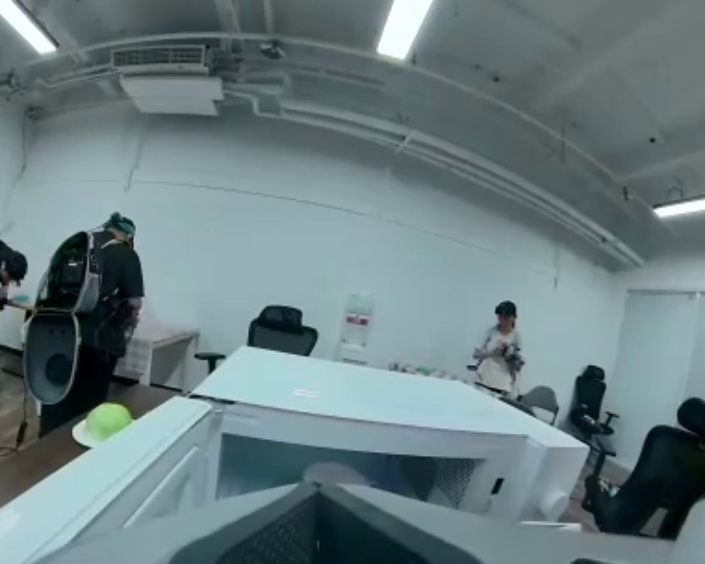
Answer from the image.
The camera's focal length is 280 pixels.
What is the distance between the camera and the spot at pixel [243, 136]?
8.8 feet
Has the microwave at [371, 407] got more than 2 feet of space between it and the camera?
no
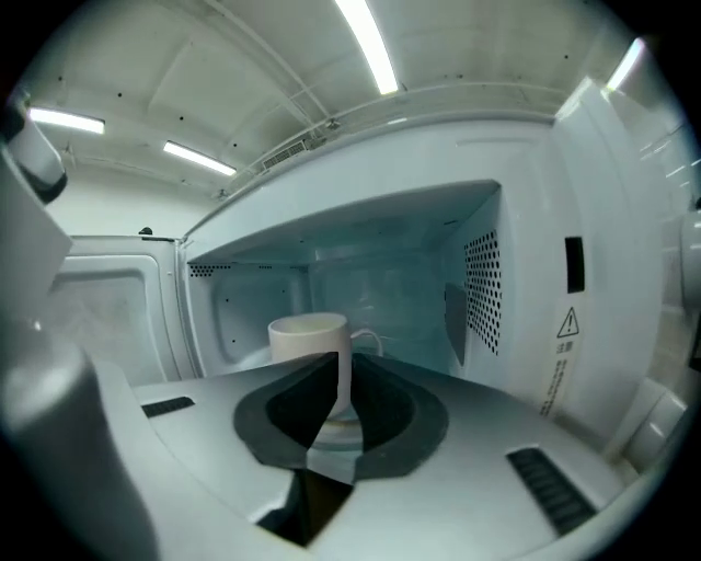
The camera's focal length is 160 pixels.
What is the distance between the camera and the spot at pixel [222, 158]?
7.2 feet
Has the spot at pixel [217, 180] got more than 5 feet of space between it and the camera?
yes
